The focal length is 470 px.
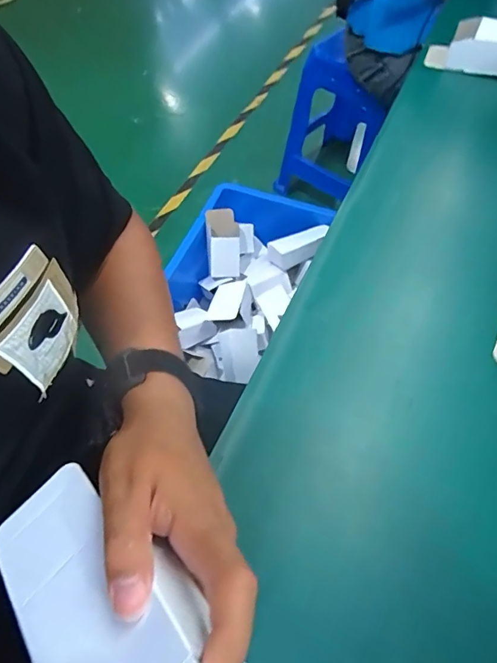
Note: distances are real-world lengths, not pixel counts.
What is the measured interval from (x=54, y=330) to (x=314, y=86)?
1.27 m

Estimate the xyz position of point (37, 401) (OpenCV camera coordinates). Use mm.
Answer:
(-138, 46, 301)

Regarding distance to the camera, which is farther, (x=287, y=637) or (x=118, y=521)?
(x=287, y=637)

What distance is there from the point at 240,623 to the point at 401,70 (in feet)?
3.90

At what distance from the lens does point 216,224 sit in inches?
41.35

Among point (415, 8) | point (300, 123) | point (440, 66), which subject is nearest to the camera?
point (440, 66)

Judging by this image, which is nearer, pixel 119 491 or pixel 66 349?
pixel 119 491

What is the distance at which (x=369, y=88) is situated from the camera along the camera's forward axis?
115.5cm

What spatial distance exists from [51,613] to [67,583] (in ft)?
0.05

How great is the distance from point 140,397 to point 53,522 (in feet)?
0.27

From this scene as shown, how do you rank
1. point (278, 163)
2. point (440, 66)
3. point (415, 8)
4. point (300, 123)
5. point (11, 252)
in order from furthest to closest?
point (278, 163), point (300, 123), point (415, 8), point (440, 66), point (11, 252)

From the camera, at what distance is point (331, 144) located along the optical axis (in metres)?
1.84

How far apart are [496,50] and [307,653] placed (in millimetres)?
751

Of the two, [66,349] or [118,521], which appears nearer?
[118,521]

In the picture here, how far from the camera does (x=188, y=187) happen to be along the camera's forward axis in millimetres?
1679

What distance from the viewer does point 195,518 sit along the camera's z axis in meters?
0.23

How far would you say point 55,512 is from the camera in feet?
0.86

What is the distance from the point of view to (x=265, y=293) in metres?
1.02

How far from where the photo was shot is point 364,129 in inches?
68.25

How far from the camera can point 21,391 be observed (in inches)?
11.05

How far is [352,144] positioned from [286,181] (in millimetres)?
390

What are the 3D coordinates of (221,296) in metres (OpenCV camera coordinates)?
(-0.061, -0.079, 1.039)

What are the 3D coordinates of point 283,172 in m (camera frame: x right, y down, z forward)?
(0.117, -0.540, 1.577)
